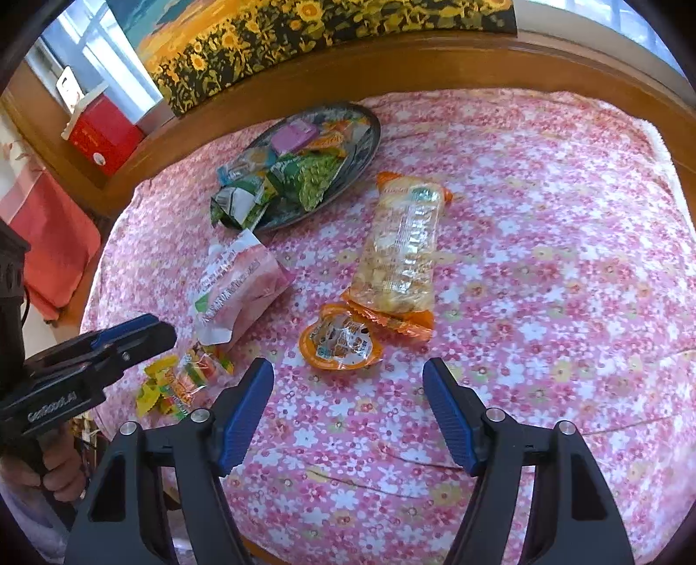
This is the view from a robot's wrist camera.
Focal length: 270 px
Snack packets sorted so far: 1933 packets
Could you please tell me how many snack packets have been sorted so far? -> So far, 1933 packets have been sorted.
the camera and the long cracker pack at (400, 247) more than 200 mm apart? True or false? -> False
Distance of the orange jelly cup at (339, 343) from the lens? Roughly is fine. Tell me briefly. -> That's 135 mm.
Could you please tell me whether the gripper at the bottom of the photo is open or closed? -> It is open.
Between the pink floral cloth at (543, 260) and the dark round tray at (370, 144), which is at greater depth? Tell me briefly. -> The more distant is the dark round tray.
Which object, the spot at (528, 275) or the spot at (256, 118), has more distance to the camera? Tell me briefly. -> The more distant is the spot at (256, 118).
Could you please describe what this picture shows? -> An open gripper with blue pads faces a table covered in a pink floral cloth, with several packaged snacks and a dark round tray holding more packets, while another gripper is visible at the left.
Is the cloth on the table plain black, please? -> No, the cloth has a pink floral pattern.
